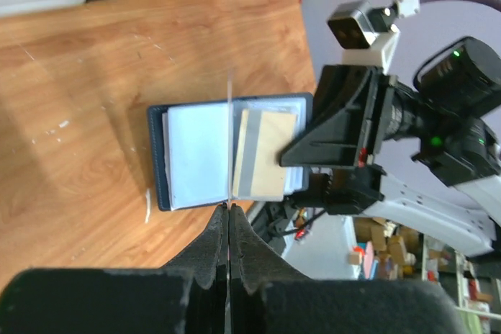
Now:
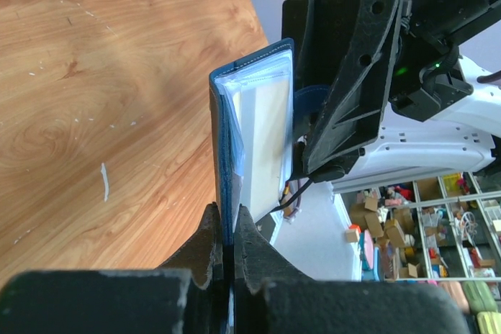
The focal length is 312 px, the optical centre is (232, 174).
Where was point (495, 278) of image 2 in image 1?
[488, 314]
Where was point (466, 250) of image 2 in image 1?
[466, 280]
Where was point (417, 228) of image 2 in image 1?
[420, 249]
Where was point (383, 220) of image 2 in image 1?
[388, 235]
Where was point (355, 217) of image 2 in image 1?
[361, 227]
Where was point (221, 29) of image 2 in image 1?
[270, 52]
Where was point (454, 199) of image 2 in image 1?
hidden
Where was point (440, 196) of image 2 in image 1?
hidden
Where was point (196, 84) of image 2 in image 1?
hidden
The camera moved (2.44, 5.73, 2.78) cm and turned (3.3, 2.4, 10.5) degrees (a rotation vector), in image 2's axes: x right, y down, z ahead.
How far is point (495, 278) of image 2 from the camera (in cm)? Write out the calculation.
Same point in image 1: (488, 314)
Lens distortion: small
Corrected for the turn = (488, 314) rotated by (-3.3, -2.4, -10.5) degrees = (495, 283)
Shift in y = 283 - 278 = 5 px, too small to triangulate
Depth ≈ 362.7 cm
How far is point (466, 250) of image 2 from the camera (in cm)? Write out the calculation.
Same point in image 1: (466, 280)
Lens distortion: small
Corrected for the turn = (466, 280) rotated by (-3.3, -2.4, -10.5) degrees = (467, 254)
Shift in y = 254 - 250 = 4 px, too small to triangulate
Depth ≈ 398.3 cm
